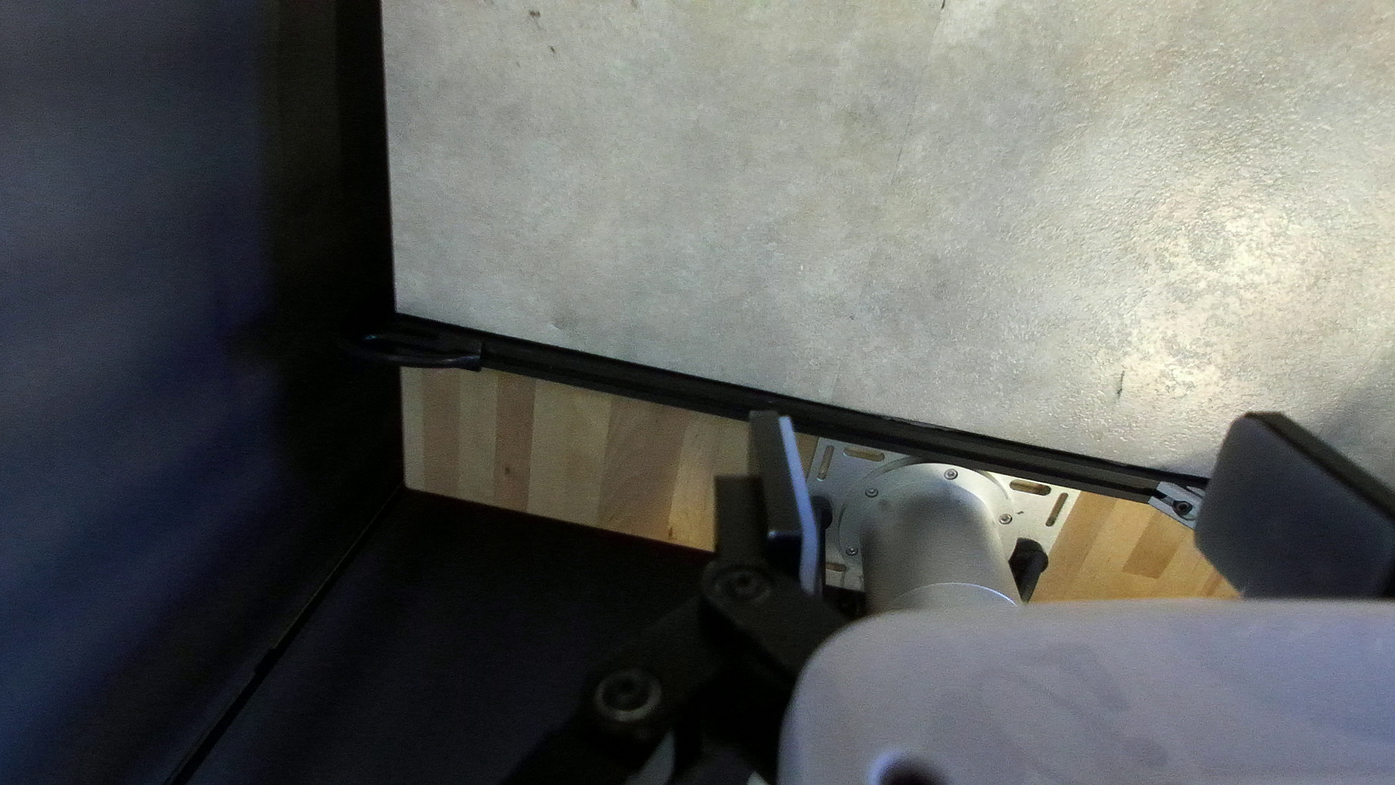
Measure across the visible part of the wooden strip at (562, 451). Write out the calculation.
Actual span ≈ 5.6 cm
Opposite edges: (532, 446), (603, 459)
Apparent span = √((603 - 532)² + (459 - 446)²) = 72 px
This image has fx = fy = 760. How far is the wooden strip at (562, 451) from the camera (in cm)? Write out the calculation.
Depth = focal length · actual span / apparent span = 760 · 5.6 / 72 = 59.1 cm
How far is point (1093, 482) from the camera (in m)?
0.513
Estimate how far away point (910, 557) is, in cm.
46.9
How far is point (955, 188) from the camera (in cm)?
44.1
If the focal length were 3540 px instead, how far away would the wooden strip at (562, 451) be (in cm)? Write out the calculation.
Depth = focal length · actual span / apparent span = 3540 · 5.6 / 72 = 275.3 cm
